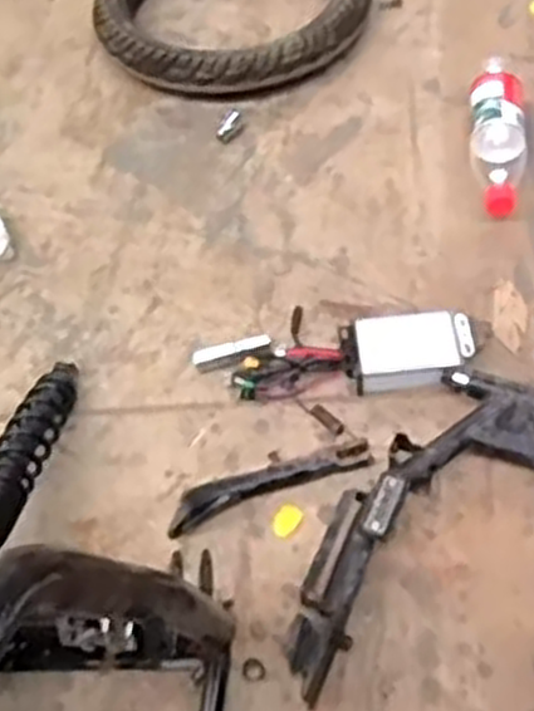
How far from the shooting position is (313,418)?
35.69 inches

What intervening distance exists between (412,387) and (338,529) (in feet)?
0.552

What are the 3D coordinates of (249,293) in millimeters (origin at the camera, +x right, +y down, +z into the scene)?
(-17, -66, 1002)

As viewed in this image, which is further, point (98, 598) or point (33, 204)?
point (33, 204)

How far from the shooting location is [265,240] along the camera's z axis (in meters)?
1.044

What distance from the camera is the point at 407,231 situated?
1028mm

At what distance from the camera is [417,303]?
97.0 centimetres

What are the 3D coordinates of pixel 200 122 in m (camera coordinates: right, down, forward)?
(-0.079, -0.284, 1.154)

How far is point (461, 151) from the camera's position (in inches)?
42.83

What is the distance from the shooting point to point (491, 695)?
2.481 ft

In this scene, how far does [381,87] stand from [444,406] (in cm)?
46.1

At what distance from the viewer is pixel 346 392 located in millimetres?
921

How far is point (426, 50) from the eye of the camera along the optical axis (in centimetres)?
118.3

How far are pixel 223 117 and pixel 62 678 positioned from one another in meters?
0.654

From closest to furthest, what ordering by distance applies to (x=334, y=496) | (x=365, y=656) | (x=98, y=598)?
(x=98, y=598)
(x=365, y=656)
(x=334, y=496)

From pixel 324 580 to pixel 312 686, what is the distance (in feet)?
0.276

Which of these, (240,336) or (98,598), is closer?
(98,598)

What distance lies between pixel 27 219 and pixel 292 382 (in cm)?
38.0

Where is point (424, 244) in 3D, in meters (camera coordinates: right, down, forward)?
(0.171, -0.121, 1.019)

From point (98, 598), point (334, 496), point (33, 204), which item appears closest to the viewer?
point (98, 598)

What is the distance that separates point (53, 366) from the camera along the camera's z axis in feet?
3.171

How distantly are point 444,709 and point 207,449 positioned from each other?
31.0 centimetres

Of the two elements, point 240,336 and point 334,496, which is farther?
point 240,336
